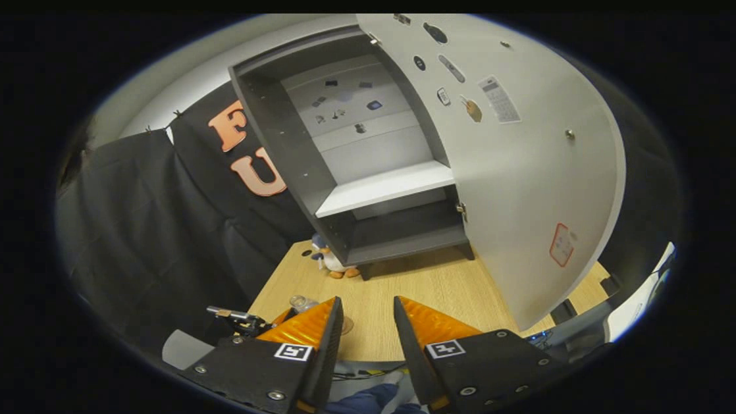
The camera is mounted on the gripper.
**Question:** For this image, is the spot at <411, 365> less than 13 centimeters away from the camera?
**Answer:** Yes

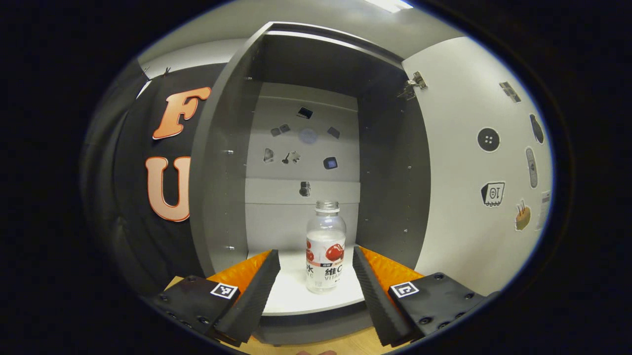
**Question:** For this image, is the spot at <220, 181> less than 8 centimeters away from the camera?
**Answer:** No

